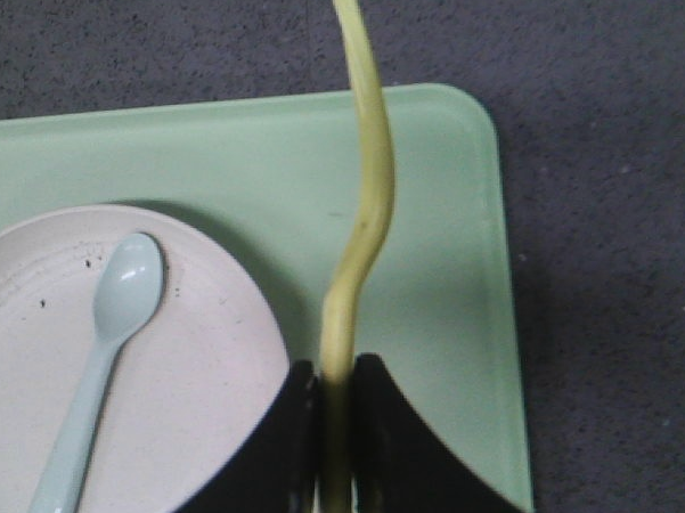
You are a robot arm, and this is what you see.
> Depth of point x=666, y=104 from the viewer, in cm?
~29.7 cm
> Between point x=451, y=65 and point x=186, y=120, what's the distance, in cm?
~14.8 cm
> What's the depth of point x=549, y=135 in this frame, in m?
~0.297 m
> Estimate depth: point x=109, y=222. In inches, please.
~11.0 in
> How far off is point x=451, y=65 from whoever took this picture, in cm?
~30.8 cm
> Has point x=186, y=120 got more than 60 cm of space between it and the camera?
no
